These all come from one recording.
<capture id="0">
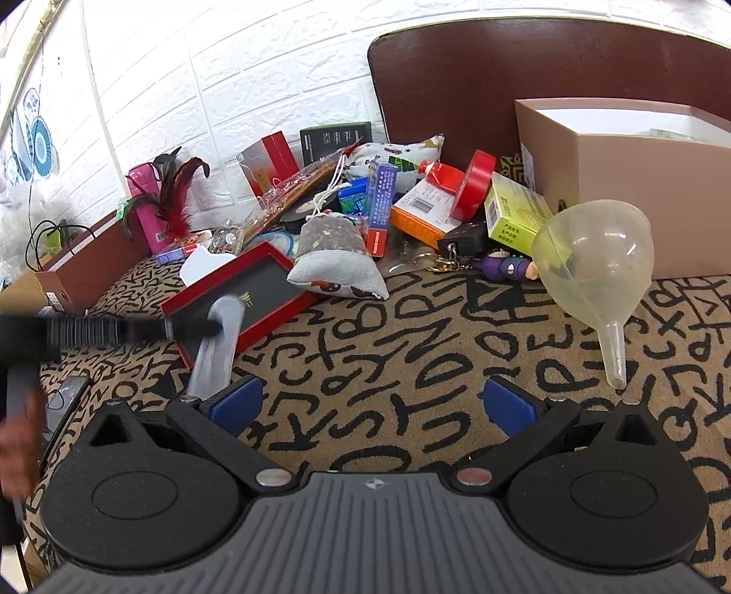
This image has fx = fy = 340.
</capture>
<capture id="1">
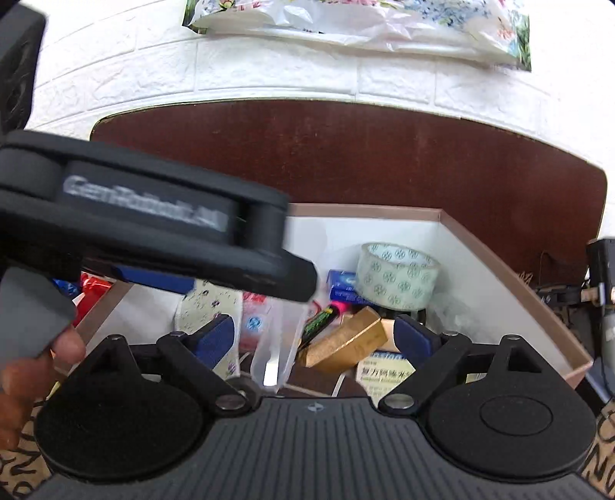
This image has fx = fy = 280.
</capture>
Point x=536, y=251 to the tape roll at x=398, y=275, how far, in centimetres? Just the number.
28.7

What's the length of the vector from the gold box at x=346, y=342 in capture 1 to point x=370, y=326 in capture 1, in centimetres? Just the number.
2.5

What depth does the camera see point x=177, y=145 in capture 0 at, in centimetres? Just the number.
56.8

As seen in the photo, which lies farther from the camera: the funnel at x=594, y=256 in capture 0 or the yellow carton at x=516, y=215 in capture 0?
yellow carton

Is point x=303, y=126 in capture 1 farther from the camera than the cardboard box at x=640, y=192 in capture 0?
Yes

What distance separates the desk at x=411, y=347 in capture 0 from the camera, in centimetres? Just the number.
23.4

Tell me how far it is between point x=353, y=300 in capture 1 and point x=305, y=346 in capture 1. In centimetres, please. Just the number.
9.5

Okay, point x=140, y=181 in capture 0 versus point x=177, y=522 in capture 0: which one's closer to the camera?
point x=177, y=522 in capture 0

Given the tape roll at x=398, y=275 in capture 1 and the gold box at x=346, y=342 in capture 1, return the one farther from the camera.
tape roll

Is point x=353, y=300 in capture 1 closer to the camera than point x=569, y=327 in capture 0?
No

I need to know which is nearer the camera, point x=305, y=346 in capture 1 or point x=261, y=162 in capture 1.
point x=305, y=346 in capture 1

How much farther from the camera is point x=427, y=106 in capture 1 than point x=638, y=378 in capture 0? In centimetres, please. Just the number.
16.6

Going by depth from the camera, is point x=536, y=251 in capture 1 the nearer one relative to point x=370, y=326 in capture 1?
No

